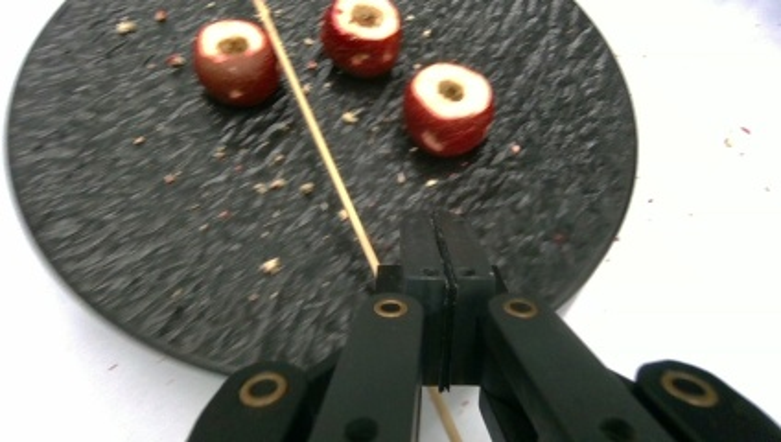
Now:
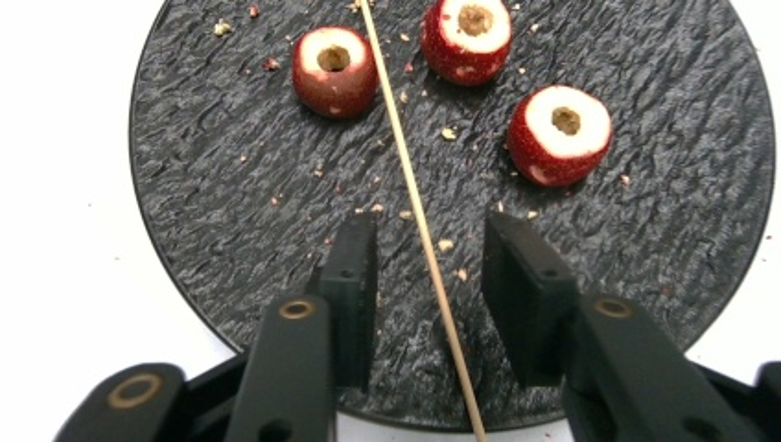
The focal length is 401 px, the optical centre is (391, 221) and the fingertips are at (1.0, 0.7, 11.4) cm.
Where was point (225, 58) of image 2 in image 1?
[127, 53]
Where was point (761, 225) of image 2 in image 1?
[633, 172]
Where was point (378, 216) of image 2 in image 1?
[279, 190]
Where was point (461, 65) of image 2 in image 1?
[355, 53]
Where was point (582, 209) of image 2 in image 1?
[478, 175]
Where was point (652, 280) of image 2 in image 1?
[546, 231]
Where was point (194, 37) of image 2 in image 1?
[94, 33]
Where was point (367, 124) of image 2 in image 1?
[271, 111]
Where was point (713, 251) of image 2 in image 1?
[596, 199]
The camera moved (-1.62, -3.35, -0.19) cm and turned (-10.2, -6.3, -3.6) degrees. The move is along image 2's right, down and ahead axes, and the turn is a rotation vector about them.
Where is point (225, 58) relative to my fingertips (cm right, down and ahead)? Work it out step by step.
In image 1: (127, 53)
Lens distortion: small
With the camera's turn undone = (127, 53) rotated by (10.2, 6.3, 3.6) degrees = (178, -40)
Disparity in y = -40 − 58 = -98 px
Pixels from centre = -40 − 221 = -261 px
Depth = (focal length × move down − pixels from centre × move ahead) / disparity = (401 × (-3.35) − (-261) × (-0.19)) / (-98) = (-1343.35 − 49.59) / (-98) = -1392.94 / (-98) = 14.2 cm
Right of the camera = (x − centre x) × depth / focal length = (225 − 391) × 14.2 / 401 = -5.9 cm
Down from the camera = (y − centre y) × depth / focal length = (58 − 221) × 14.2 / 401 = -5.8 cm
Offset = (right, down, depth) − fingertips = (-5.9, -5.8, 14.2) − (1.0, 0.7, 11.4) = (-6.9, -6.5, 2.8) cm
Between the fingers? no
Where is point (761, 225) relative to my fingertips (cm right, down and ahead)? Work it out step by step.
In image 1: (633, 172)
Lens distortion: small
With the camera's turn undone = (633, 172) rotated by (10.2, 6.3, 3.6) degrees = (714, 109)
Disparity in y = 109 − 225 = -116 px
Pixels from centre = 109 − 221 = -112 px
Depth = (focal length × move down − pixels from centre × move ahead) / disparity = (401 × (-3.35) − (-112) × (-0.19)) / (-116) = (-1343.35 − 21.28) / (-116) = -1364.63 / (-116) = 11.8 cm
Right of the camera = (x − centre x) × depth / focal length = (761 − 391) × 11.8 / 401 = 10.9 cm
Down from the camera = (y − centre y) × depth / focal length = (225 − 221) × 11.8 / 401 = 0.1 cm
Offset = (right, down, depth) − fingertips = (10.9, 0.1, 11.8) − (1.0, 0.7, 11.4) = (9.9, -0.6, 0.4) cm
Between the fingers? no
